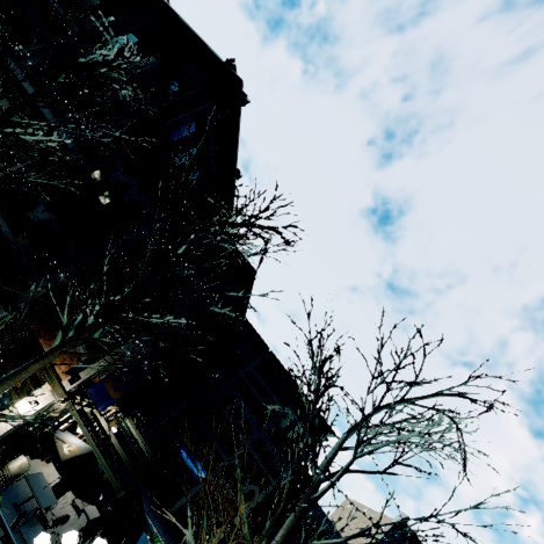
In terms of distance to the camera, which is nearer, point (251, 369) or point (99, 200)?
point (99, 200)

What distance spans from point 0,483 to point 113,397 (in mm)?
3940

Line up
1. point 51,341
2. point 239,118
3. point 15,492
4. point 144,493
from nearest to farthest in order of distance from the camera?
point 51,341 → point 15,492 → point 239,118 → point 144,493

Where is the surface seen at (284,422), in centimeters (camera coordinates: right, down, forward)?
(88, 1069, 2649)

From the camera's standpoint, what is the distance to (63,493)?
1312 cm

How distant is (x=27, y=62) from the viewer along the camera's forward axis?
14.4 metres

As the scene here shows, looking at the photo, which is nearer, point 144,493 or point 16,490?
point 16,490

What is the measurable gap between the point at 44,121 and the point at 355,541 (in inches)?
1450

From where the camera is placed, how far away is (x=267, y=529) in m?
5.63

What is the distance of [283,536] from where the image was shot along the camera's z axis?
603cm

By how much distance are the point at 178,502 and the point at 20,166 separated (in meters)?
21.3

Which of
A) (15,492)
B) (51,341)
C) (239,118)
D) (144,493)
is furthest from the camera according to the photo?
(144,493)

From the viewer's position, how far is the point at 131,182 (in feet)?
43.0

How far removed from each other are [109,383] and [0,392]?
129 inches

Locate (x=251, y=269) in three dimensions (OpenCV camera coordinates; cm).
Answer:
(-69, -8, 1205)

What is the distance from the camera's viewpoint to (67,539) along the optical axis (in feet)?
19.6

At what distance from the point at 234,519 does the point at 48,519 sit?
545 inches

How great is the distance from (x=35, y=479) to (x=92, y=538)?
13.1 feet

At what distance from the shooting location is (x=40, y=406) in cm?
986

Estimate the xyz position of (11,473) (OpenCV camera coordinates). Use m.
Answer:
(-7.63, 5.89, 10.91)

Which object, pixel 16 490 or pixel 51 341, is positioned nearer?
pixel 51 341

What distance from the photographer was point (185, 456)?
22966mm

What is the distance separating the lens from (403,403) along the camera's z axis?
21.4 feet
